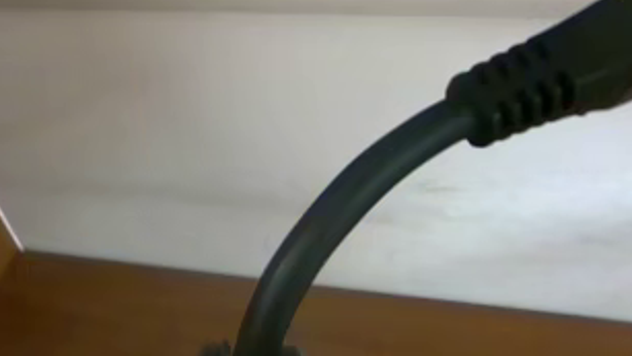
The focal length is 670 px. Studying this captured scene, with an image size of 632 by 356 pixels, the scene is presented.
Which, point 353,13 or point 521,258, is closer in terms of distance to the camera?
point 353,13

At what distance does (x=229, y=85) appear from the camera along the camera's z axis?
60.5 centimetres

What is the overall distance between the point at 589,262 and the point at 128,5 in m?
0.50

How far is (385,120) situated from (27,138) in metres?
0.39

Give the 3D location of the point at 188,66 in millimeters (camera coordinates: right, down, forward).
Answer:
(-117, -101, 598)

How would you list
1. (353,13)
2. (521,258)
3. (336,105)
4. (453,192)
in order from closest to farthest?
1. (353,13)
2. (336,105)
3. (453,192)
4. (521,258)

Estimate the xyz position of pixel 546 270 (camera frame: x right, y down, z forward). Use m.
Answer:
(0.232, 0.093, 0.703)

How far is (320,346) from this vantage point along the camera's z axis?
731 mm

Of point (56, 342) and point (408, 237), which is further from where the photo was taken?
point (56, 342)

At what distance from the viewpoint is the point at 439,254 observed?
2.348ft

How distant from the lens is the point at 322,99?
598mm

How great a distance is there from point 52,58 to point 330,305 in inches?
15.81

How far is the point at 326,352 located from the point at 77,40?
1.345ft

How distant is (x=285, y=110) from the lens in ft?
2.01

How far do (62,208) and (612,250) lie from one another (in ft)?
1.97

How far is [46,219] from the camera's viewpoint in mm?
804

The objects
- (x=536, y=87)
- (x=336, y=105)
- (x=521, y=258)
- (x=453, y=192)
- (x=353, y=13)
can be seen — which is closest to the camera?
(x=536, y=87)

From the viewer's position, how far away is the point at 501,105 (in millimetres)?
95

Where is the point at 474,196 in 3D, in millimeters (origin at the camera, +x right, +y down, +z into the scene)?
(149, 17, 649)

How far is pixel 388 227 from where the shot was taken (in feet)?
2.29

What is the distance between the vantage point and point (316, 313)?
762mm

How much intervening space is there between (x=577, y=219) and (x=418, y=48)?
237mm

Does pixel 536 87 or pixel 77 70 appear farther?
pixel 77 70
